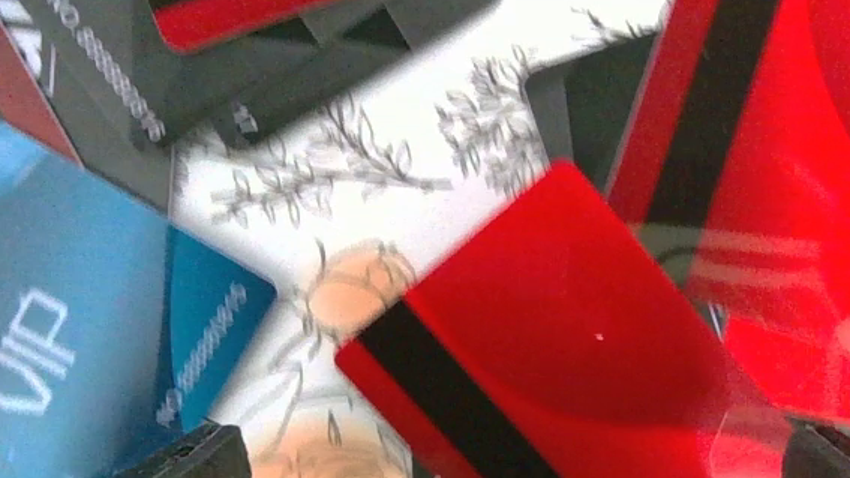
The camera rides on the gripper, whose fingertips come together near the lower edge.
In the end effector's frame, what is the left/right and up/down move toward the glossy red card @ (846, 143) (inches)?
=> Right by 2.3 in, up by 1.4 in
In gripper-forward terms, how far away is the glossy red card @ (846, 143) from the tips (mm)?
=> 40 mm
